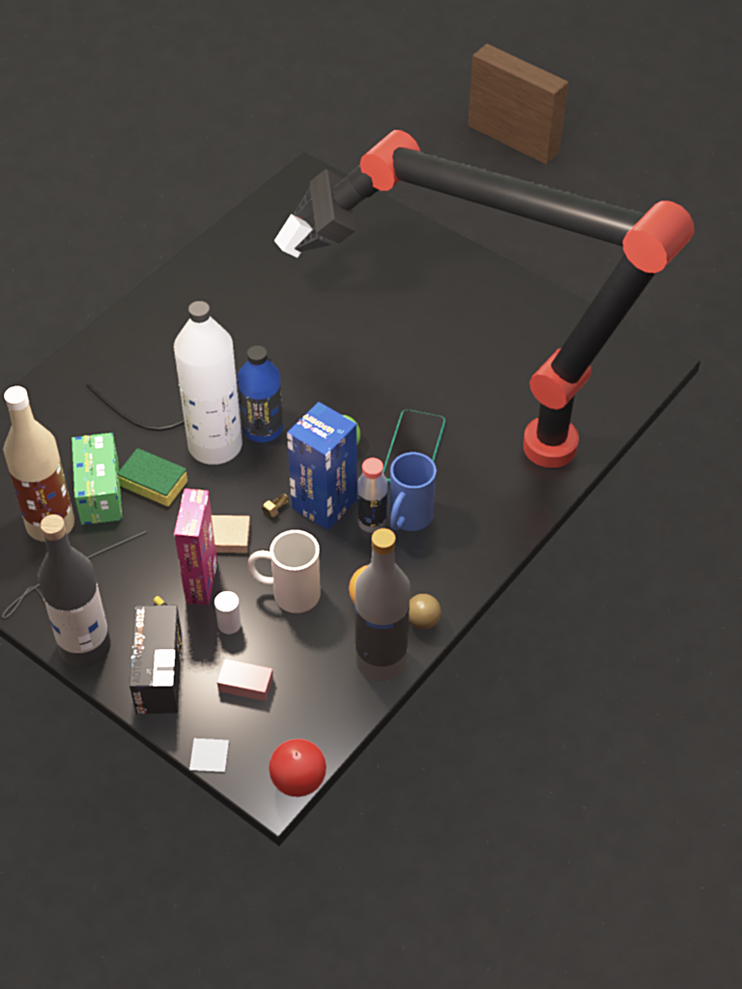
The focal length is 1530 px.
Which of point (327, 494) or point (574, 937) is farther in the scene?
point (574, 937)

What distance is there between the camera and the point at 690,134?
4143mm

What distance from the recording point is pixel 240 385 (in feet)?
7.912

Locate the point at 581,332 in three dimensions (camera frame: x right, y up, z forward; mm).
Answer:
(305, 235, 2220)

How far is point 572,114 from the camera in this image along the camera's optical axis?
13.756ft

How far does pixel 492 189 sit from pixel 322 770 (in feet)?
2.836

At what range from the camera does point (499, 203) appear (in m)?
2.217

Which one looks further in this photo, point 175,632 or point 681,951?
point 681,951

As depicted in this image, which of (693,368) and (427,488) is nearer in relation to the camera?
(427,488)

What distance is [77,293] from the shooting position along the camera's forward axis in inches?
148.17

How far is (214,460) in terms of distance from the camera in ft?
8.065

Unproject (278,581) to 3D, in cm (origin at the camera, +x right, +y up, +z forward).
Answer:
(-13.5, -12.8, 224.5)

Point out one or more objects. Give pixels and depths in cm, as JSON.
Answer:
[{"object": "tile", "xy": [209, 755], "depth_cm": 214.3}, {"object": "bottle", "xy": [382, 612], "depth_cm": 207.9}]

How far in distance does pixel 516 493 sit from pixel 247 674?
53.9cm

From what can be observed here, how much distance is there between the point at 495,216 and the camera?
3939 millimetres

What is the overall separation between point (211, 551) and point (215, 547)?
68 mm

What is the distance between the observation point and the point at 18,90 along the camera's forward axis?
13.928 feet

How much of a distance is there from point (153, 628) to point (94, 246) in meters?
1.911
